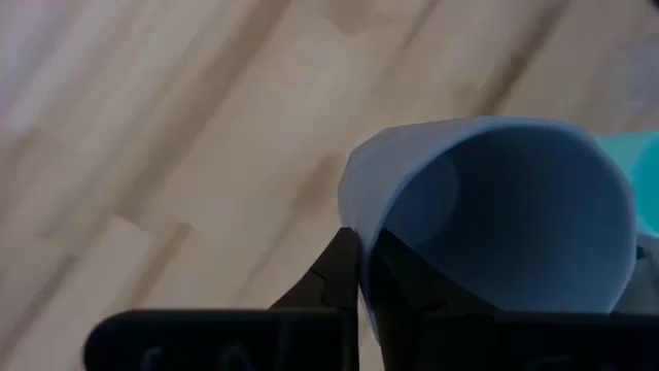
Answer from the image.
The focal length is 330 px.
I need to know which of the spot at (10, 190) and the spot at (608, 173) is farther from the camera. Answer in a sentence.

Between the spot at (608, 173) and the spot at (10, 190), the one that lies farther from the camera is the spot at (10, 190).

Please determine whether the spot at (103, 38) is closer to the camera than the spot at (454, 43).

yes

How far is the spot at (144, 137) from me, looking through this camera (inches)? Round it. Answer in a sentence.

Looking through the camera, the spot at (144, 137) is about 12 inches away.

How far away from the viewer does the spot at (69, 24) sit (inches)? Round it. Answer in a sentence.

From where the picture was taken, the spot at (69, 24) is about 11 inches away.

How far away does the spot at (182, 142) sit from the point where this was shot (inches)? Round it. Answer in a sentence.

From where the picture was taken, the spot at (182, 142) is about 12 inches away.

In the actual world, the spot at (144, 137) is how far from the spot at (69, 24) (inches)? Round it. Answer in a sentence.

The vector from the spot at (144, 137) to the spot at (69, 24) has a length of 5 inches.

